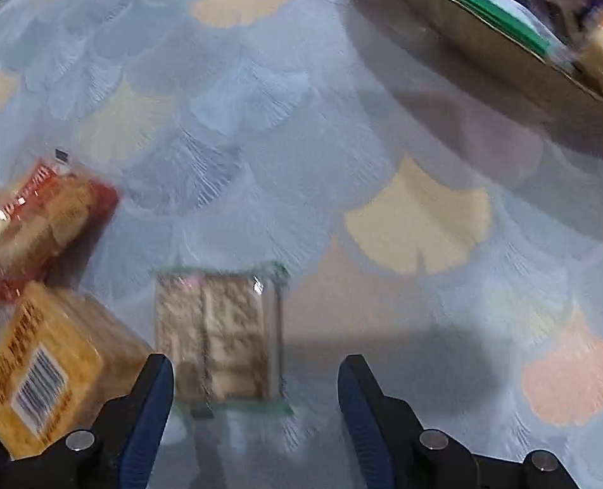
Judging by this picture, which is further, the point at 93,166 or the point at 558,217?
the point at 93,166

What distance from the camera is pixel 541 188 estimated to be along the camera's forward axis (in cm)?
13.6

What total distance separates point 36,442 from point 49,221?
0.09 m

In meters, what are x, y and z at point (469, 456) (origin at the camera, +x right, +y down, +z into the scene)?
(0.038, 0.044, 0.069)

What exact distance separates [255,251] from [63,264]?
95 mm

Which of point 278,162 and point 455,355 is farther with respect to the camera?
point 278,162

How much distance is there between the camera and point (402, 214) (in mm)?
143

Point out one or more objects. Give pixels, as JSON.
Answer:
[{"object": "green-edged cracker pack", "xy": [219, 340]}]

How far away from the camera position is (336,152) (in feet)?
0.50

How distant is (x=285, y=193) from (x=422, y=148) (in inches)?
2.26

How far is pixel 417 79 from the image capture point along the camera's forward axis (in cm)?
15.3

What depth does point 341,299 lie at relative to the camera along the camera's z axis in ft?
0.46

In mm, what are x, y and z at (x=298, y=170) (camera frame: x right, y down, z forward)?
(-1, -29, 153)

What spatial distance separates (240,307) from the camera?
0.457 feet

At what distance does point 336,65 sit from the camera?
160 mm

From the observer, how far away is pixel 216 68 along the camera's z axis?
0.17m

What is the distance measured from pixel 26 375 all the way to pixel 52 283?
0.05 m

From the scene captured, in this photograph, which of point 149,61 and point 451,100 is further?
point 149,61
